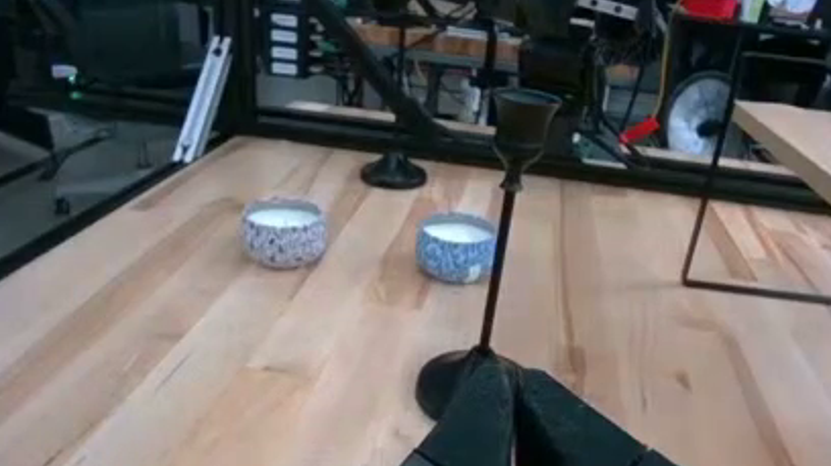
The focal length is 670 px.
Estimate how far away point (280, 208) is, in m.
0.511
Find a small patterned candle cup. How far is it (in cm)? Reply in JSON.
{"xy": [457, 235], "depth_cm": 49.6}
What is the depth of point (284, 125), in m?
0.775
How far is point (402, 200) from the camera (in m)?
0.643
